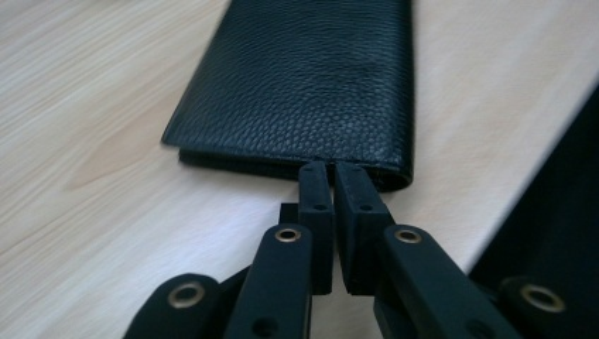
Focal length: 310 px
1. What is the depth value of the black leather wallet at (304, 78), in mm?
123 millimetres
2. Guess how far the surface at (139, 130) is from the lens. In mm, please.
145 millimetres
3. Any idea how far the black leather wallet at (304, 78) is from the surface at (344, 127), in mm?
33 millimetres
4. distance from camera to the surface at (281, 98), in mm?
117 millimetres
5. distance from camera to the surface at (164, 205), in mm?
124 millimetres
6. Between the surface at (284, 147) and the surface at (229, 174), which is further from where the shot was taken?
The surface at (229, 174)
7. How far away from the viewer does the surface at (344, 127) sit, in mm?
103 millimetres
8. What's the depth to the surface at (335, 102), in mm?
112 millimetres
